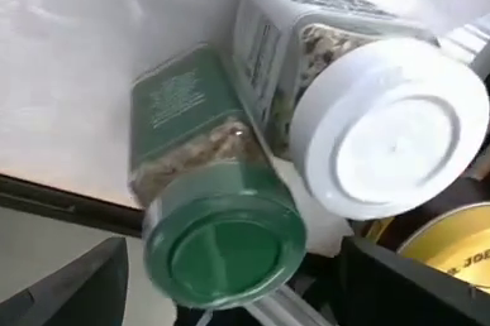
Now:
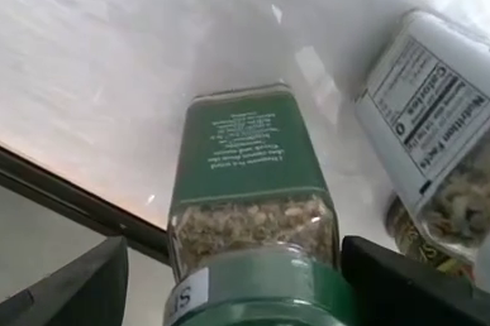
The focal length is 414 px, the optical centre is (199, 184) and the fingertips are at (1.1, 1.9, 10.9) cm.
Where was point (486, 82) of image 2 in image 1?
[280, 22]
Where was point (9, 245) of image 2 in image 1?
out of view
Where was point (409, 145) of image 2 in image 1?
[254, 84]
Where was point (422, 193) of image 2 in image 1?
[263, 120]
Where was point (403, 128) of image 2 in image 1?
[250, 71]
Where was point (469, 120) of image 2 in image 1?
[275, 55]
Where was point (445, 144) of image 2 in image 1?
[268, 77]
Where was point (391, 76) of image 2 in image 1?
[239, 32]
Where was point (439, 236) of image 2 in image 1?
[279, 152]
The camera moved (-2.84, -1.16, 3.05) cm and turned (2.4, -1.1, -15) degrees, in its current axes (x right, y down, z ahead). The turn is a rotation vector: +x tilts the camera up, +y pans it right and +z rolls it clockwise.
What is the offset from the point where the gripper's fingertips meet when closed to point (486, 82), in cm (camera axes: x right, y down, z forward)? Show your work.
Same point in image 1: (280, 22)
Lens distortion: small
With the camera's turn undone = (280, 22) rotated by (-2.4, 1.1, 15) degrees = (324, 68)
Disparity in x = 324 − 486 = -162 px
Pixels from centre = 324 − 199 = 125 px
Depth = (focal length × move right − pixels from centre × move ahead) / disparity = (414 × (-2.84) − 125 × 3.05) / (-162) = (-1175.76 − 381.25) / (-162) = -1557.01 / (-162) = 9.6 cm
Right of the camera = (x − centre x) × depth / focal length = (486 − 199) × 9.6 / 414 = 6.7 cm
Down from the camera = (y − centre y) × depth / focal length = (82 − 184) × 9.6 / 414 = -2.4 cm
Offset = (right, down, depth) − fingertips = (6.7, -2.4, 9.6) − (1.1, 1.9, 10.9) = (5.6, -4.3, -1.3) cm
Is that point where the fingertips would close? no
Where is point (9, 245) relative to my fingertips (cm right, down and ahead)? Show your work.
Same point in image 1: out of view, so can't triangulate
Depth by eye ≈ 22.5 cm
Right of the camera = (x − centre x) × depth / focal length = (9 − 199) × 22.5 / 414 = -10.3 cm
Down from the camera = (y − centre y) × depth / focal length = (245 − 184) × 22.5 / 414 = 3.3 cm
Offset = (right, down, depth) − fingertips = (-10.3, 3.3, 22.5) − (1.1, 1.9, 10.9) = (-11.4, 1.4, 11.6) cm
Is that point where the fingertips would close? no
